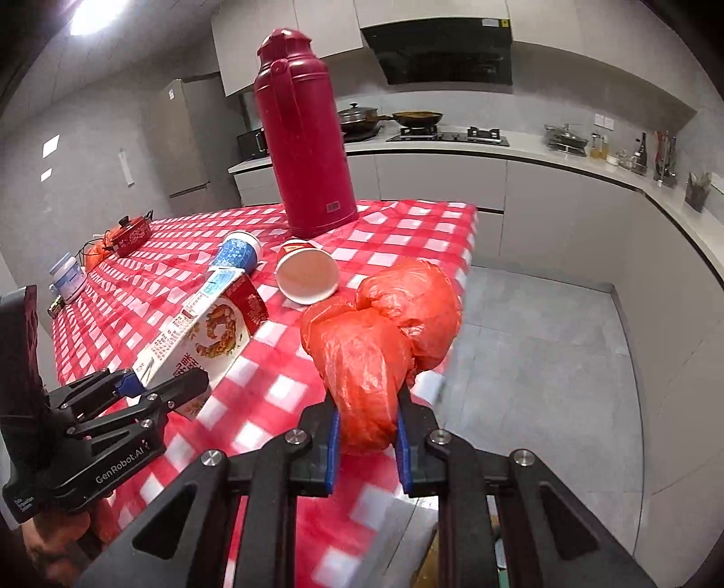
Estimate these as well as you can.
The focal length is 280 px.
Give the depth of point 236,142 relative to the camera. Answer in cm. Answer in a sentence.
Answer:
The camera is separated from point 236,142 by 205.2 cm.
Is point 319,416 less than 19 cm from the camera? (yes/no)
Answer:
Yes.
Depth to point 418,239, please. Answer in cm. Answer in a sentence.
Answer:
The depth of point 418,239 is 40.2 cm.
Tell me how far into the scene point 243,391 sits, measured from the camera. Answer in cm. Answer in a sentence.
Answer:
Point 243,391 appears at a camera distance of 24.7 cm.
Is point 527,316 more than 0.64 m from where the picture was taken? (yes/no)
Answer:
Yes.
